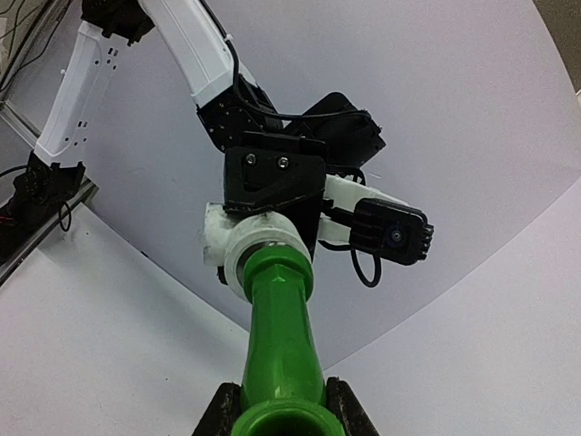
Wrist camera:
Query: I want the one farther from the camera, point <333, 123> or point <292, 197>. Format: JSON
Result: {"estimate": "point <333, 123>"}
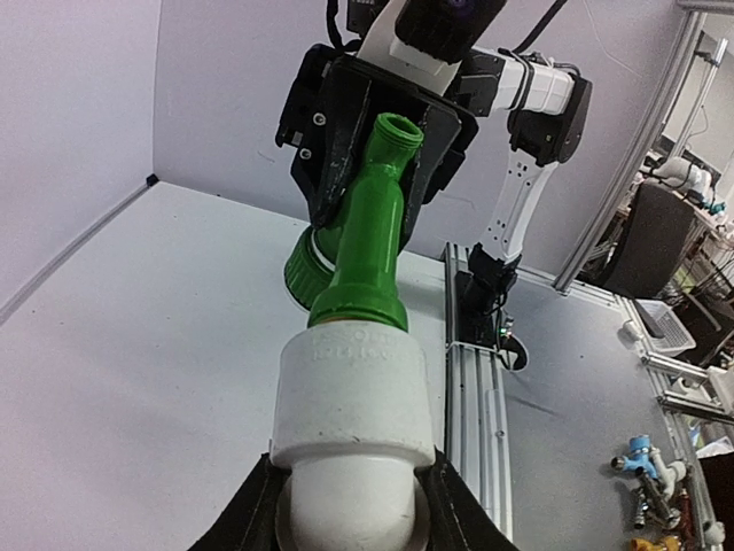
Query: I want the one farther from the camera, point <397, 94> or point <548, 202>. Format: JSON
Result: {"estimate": "point <548, 202>"}
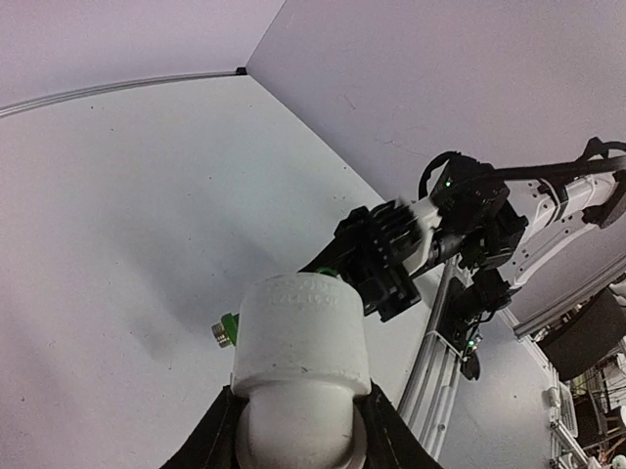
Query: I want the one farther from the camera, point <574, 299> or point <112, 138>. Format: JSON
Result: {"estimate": "point <574, 299>"}
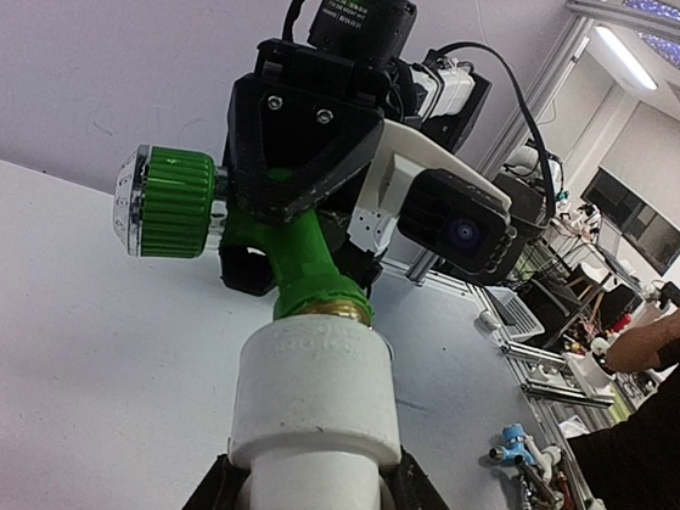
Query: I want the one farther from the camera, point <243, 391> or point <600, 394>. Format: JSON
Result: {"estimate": "point <600, 394>"}
